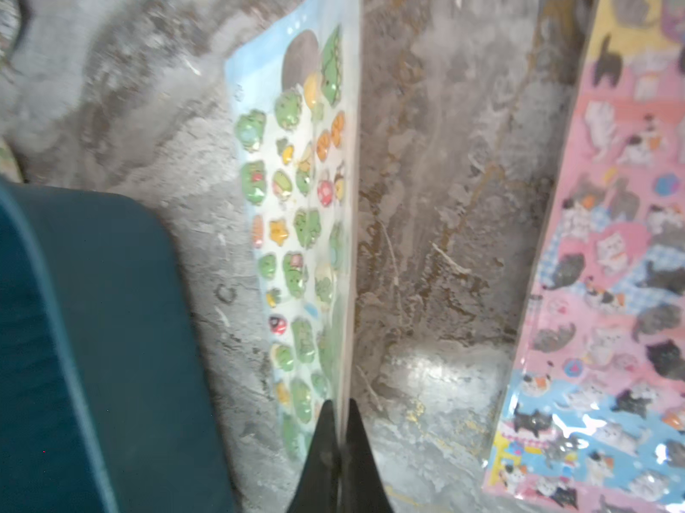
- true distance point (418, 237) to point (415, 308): 2.9 cm
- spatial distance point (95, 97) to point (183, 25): 8.2 cm
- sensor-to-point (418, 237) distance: 12.1 cm
